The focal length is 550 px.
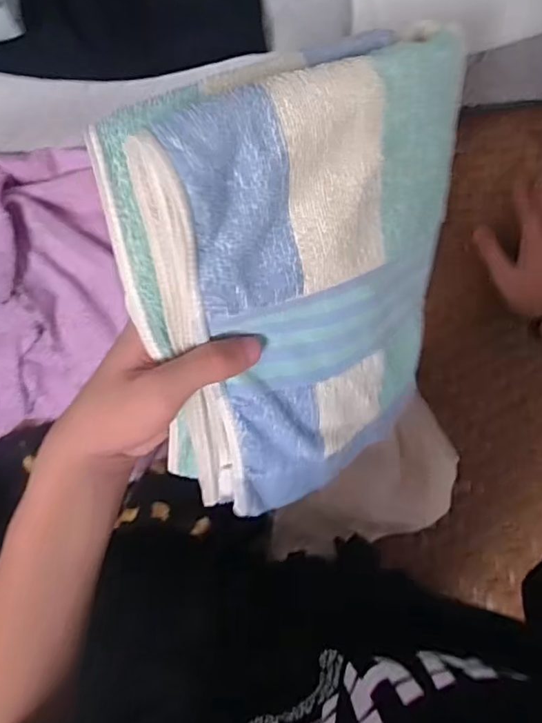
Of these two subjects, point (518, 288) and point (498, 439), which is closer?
point (518, 288)

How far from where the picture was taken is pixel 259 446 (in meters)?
0.309

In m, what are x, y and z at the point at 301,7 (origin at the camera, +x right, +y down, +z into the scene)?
(0.027, -0.304, 0.421)

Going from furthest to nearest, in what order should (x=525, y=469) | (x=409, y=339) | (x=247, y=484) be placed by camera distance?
(x=525, y=469) → (x=409, y=339) → (x=247, y=484)

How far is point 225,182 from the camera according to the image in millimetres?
214

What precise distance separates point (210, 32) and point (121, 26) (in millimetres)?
77

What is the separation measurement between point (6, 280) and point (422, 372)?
1.494 ft

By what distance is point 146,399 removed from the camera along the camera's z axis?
26.0 cm

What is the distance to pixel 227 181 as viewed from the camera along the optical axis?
21.4cm

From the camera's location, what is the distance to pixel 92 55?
433 mm

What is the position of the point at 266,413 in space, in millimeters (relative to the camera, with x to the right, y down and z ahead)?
(-2, 24, 298)

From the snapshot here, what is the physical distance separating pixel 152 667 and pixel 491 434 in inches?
15.88

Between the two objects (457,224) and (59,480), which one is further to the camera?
(457,224)

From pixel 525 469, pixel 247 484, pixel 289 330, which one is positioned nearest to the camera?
pixel 289 330

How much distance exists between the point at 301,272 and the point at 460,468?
45.5 cm

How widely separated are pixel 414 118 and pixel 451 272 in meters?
0.378

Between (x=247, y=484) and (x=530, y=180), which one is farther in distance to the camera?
(x=530, y=180)

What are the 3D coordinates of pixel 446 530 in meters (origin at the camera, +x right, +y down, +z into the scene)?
(0.193, 0.175, 0.636)

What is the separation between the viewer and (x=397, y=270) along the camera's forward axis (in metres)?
0.294

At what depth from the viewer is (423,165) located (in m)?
0.263

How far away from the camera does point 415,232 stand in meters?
0.288

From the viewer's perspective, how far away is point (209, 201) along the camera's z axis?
212mm

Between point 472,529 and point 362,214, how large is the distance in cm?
48.4
